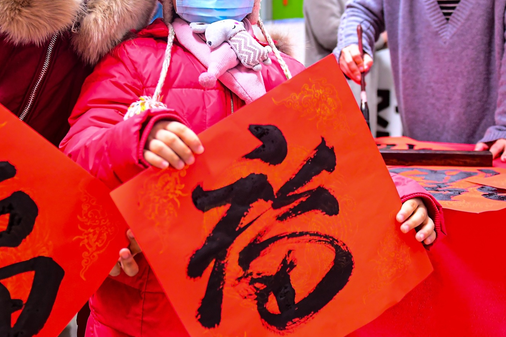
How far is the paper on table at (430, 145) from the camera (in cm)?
130.2
